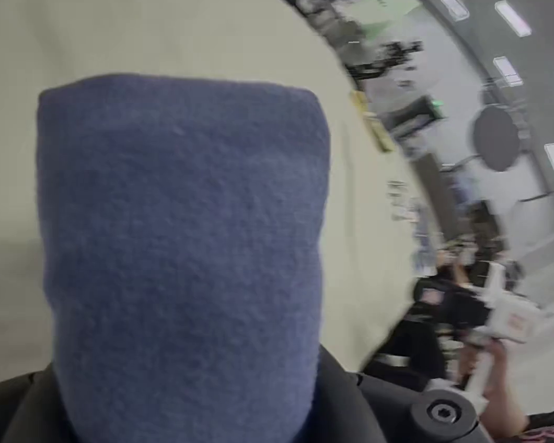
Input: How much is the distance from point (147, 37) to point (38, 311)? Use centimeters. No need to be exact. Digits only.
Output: 28
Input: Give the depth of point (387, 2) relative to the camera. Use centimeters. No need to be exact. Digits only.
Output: 456
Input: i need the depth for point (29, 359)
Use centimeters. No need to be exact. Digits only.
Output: 10
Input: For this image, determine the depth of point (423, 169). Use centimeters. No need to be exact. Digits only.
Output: 366
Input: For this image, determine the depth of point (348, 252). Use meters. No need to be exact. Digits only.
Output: 0.48
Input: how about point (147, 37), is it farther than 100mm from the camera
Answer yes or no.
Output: yes
